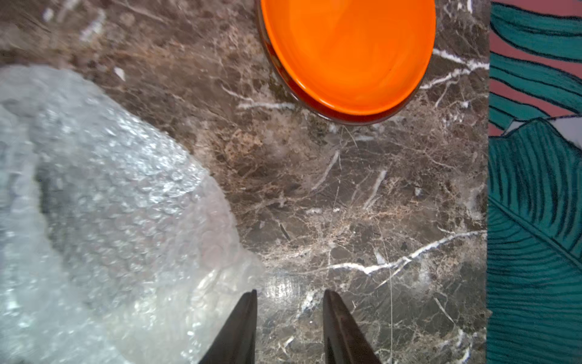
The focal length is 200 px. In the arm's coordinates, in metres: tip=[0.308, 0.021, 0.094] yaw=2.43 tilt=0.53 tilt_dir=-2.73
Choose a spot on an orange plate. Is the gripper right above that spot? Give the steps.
Orange plate: pixel (347, 53)
Going straight down, the gripper lands at: (265, 249)
Error right in the image ≈ 0.066 m
Error up in the image ≈ 0.158 m
Image right, in the arm's axes = (cos(yaw), sin(yaw)) = (cos(2.43), sin(2.43)) = (-0.757, 0.653)
Image up, in the arm's axes = (-sin(yaw), cos(yaw)) = (-0.653, -0.757)
Move = error right × image right + error up × image up = 0.066 × (-0.757, 0.653) + 0.158 × (-0.653, -0.757) = (-0.153, -0.077) m
Goal = tip + move = (0.308, 0.021) + (-0.153, -0.077) = (0.155, -0.056) m
Length of the move = √((-0.153)² + (-0.077)²) = 0.171 m
Lined up (within 0.02 m)? 0.171 ≥ 0.02, so no
